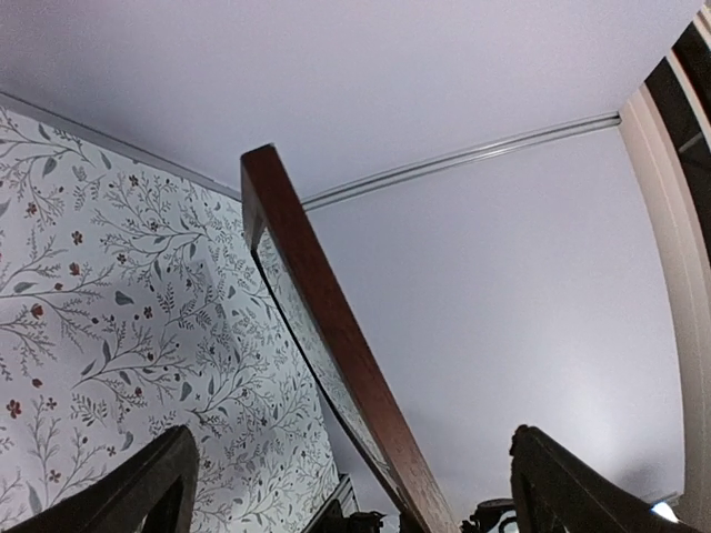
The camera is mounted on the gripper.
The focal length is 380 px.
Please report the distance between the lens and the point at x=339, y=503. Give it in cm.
The camera is 81.3 cm from the point at x=339, y=503.
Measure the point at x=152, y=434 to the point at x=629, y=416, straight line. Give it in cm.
Somewhere around 101.4 cm.
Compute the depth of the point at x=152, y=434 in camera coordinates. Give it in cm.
Close to 40.0 cm.
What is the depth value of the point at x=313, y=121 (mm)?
Estimated at 602 mm.
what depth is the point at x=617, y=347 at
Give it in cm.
75.0 cm, roughly.
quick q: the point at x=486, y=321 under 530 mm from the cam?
No.
